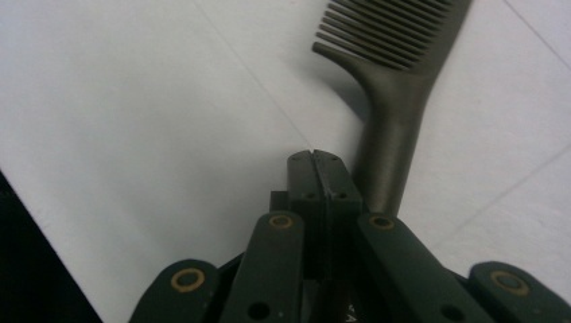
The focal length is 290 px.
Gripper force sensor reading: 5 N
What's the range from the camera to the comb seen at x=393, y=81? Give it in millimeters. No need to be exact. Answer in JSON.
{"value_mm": 102}
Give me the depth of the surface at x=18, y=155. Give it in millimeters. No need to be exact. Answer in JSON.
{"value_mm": 124}
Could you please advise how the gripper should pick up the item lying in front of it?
Grasp it gently around its smooth handle, keeping clear of the thin teeth.
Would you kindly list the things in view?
A dark comb and the black jaws of a gripper are visible over a white surface, with a black area at the lower left.
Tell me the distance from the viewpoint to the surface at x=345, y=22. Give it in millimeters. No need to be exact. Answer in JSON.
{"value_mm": 105}
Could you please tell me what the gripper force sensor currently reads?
The gripper force sensor reads 5 N.
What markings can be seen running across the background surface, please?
Thin, faint straight lines
